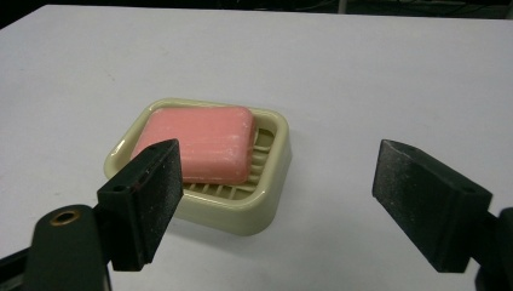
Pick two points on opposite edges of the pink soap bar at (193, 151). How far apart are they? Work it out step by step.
Actual span ≈ 5.2 cm
Endpoints: (193, 108), (193, 182)
Span in the image = 182 − 108 = 74 px
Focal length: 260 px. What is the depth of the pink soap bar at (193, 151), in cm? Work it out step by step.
Distance = focal length × actual span ÷ span in the image = 260 × 5.2 ÷ 74 = 18.3 cm
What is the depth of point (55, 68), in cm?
34.4
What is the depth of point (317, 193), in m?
0.184
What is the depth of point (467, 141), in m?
0.195
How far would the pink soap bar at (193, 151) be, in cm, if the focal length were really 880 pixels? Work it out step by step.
Distance = focal length × actual span ÷ span in the image = 880 × 5.2 ÷ 74 = 61.8 cm
